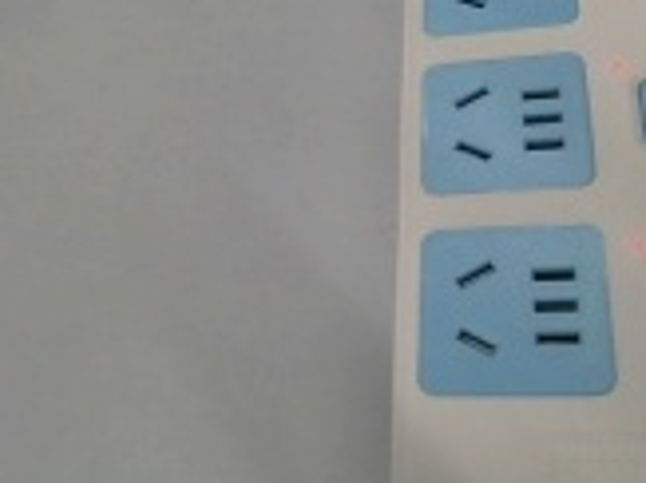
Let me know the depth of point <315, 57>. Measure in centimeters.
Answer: 24.2 cm
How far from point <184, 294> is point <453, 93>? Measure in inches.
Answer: 3.2 in
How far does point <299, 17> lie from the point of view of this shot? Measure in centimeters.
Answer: 25.0 cm
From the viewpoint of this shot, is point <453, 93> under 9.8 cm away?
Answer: no
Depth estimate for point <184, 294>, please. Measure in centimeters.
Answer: 21.5 cm
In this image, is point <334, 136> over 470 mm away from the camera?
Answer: no
